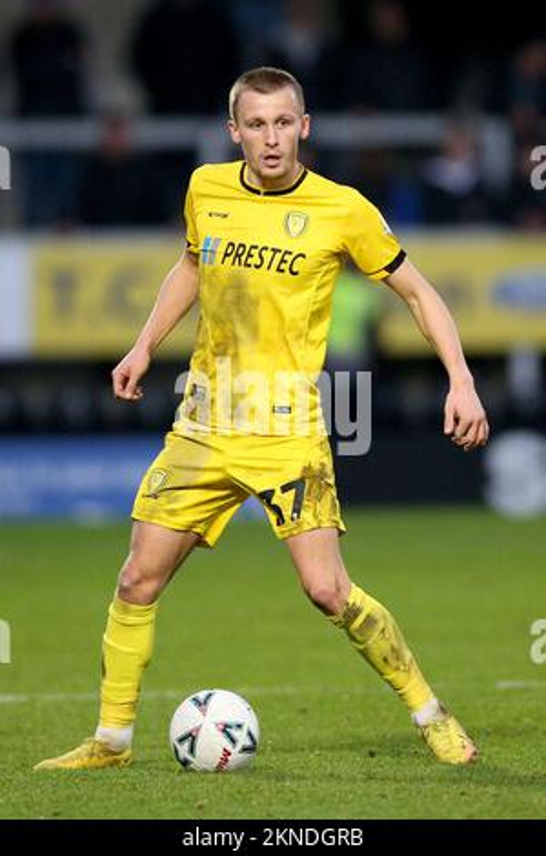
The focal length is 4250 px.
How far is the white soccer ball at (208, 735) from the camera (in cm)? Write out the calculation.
Edge pixels: (168, 731), (260, 731)
Real size: about 30.4 cm
Apparent size = 260 - 168 = 92 px
Distance = focal length * real size / apparent size = 4250 * 30.4 / 92 = 1404.3 cm
